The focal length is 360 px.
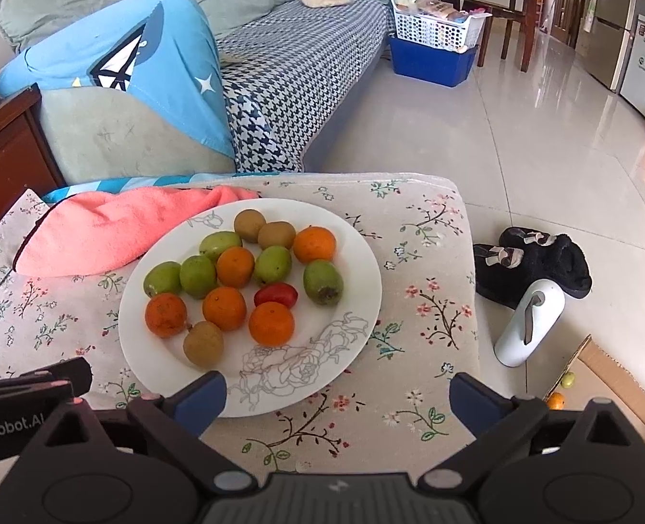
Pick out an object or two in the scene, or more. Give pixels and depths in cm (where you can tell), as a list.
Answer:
- sofa [266, 65]: 56.5 cm
- white bottle [530, 324]: 44.5 cm
- cardboard box [621, 410]
- white plate [342, 353]: 21.9 cm

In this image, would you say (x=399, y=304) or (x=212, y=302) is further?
(x=399, y=304)

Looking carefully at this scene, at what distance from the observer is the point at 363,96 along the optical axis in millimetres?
1343

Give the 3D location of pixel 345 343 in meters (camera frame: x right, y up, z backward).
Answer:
(0.014, -0.052, -0.224)

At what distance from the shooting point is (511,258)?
605 mm

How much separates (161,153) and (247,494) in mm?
450

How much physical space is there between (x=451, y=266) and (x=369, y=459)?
17.0 centimetres

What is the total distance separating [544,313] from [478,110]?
114.0 cm

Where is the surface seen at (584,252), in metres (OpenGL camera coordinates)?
(0.649, 0.038, -0.718)

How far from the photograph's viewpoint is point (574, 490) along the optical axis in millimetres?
41

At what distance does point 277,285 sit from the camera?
25.0 cm

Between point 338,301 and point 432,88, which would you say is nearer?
point 338,301

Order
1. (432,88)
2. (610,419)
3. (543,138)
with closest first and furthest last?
(610,419) → (543,138) → (432,88)

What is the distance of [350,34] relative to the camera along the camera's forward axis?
37.43 inches

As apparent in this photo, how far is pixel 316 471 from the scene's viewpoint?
0.594 feet

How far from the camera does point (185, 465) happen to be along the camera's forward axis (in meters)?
0.056

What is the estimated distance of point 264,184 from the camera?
378 mm

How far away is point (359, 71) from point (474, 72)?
986mm
